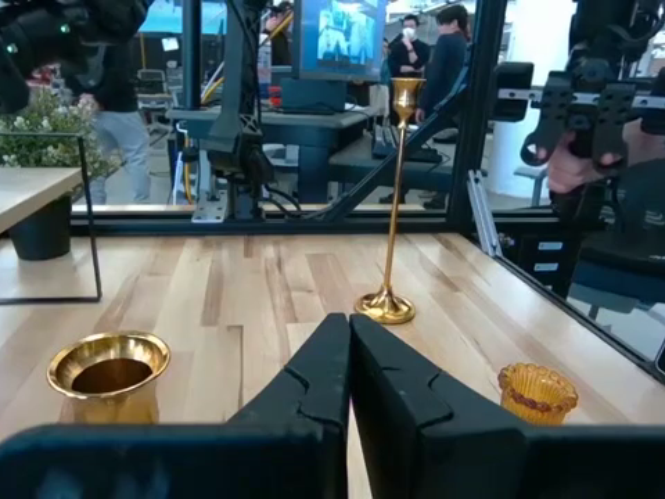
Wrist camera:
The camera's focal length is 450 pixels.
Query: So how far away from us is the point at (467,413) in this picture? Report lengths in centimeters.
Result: 6.1
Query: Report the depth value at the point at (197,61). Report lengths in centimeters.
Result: 100.4
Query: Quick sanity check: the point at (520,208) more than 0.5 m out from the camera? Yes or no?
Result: Yes
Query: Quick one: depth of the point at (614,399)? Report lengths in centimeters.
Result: 37.9
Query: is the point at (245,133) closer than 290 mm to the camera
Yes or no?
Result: No
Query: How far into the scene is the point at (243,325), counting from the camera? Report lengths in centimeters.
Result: 45.3
